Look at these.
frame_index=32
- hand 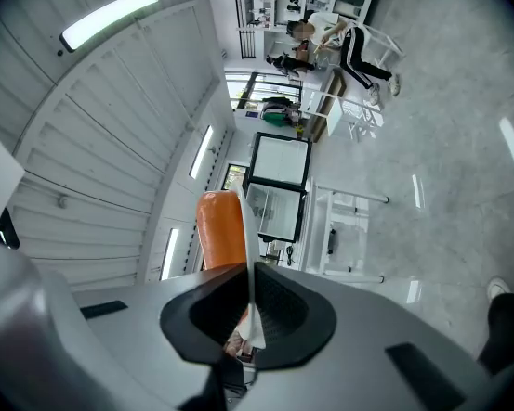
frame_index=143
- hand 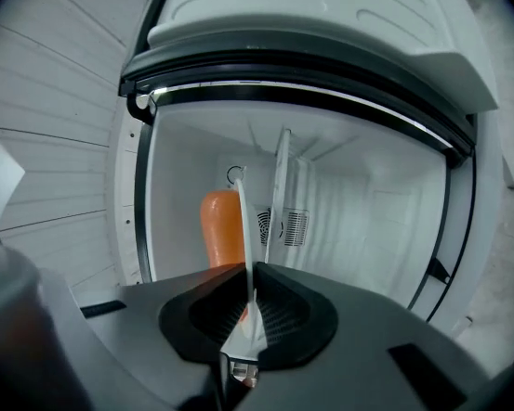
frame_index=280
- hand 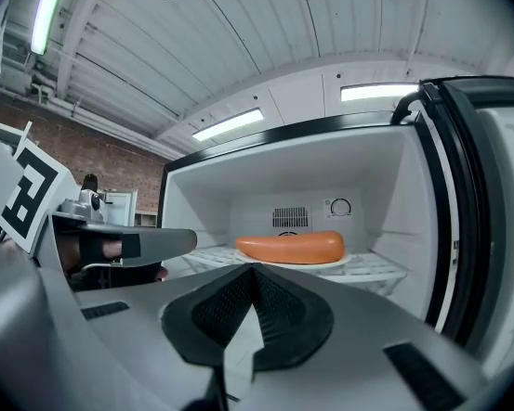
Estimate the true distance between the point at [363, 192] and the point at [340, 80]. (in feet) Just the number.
6.7

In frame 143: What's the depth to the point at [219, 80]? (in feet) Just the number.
0.3

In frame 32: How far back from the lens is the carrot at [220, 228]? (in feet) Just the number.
0.4

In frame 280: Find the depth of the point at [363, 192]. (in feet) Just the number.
0.8

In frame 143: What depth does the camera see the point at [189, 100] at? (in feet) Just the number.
0.4

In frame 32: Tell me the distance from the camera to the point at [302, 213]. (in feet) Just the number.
3.5

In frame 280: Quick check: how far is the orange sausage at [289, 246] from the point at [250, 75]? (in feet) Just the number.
6.5

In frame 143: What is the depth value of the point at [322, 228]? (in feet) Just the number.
1.1

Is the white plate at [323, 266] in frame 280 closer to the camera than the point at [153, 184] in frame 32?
yes

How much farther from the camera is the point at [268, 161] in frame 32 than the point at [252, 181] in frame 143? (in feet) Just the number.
2.3

